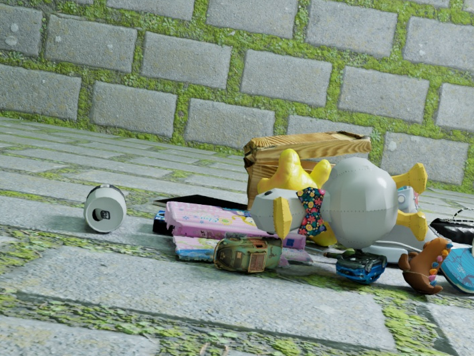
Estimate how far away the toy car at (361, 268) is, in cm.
92.5
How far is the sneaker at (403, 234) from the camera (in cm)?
110.4
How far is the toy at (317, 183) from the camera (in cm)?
94.8
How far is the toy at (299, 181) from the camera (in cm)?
110.5
